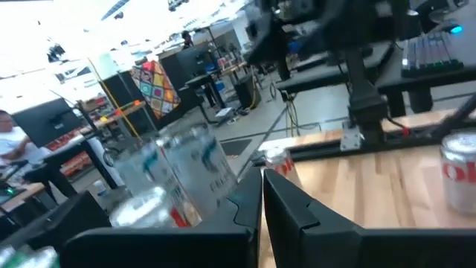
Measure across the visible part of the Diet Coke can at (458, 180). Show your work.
True size ≈ 13.1 cm
Edge pixels: (458, 132), (458, 211)
Size in pixels = 211 − 132 = 79 px
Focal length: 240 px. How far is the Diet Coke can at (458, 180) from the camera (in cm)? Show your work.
Distance from the camera = focal length × true size / size in pixels = 240 × 13.1 / 79 = 39.8 cm
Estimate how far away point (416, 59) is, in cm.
88.0
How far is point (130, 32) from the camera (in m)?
4.886
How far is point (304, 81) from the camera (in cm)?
105.7
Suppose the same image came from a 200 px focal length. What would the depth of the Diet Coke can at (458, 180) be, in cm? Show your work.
Distance from the camera = focal length × true size / size in pixels = 200 × 13.1 / 79 = 33.2 cm
